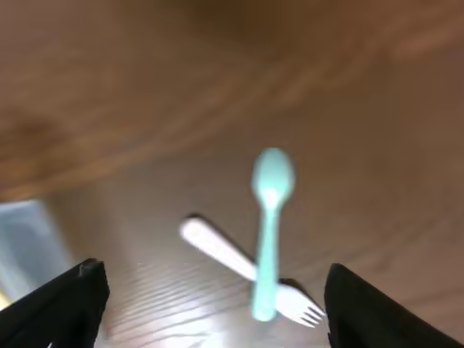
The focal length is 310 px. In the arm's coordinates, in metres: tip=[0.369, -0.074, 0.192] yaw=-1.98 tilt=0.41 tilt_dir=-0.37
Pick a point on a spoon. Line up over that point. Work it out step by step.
Spoon: at (271, 209)
Going straight down, the gripper lands at: (216, 206)
Error right in the image ≈ 0.051 m
Error up in the image ≈ -0.002 m
Image right, in the arm's axes = (cos(yaw), sin(yaw)) = (cos(-1.98), sin(-1.98)) = (-0.398, -0.917)
Image up, in the arm's axes = (-sin(yaw), cos(yaw)) = (0.917, -0.398)
Move = error right × image right + error up × image up = 0.051 × (-0.398, -0.917) + (-0.002) × (0.917, -0.398) = (-0.022, -0.046) m
Goal = tip + move = (0.369, -0.074) + (-0.022, -0.046) = (0.347, -0.120) m
Distance to move = √((-0.022)² + (-0.046)²) = 0.051 m
Lined up before the move (within 0.02 m)? 0.051 ≥ 0.02, so no
